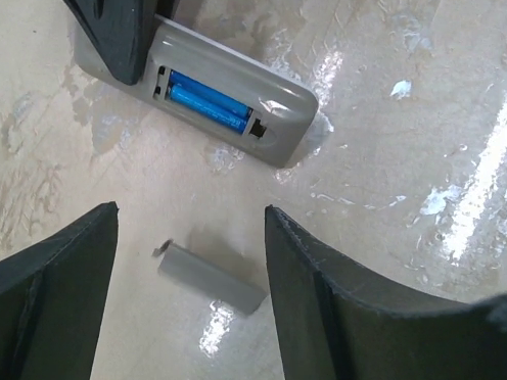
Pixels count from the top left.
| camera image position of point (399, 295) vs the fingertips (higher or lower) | Lower. |
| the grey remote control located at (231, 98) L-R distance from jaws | Right 1.8 centimeters. |
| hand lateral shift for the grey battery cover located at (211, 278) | Right 0.8 centimeters. |
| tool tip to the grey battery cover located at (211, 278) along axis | 1.6 centimeters. |
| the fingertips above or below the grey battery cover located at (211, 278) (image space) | Above. |
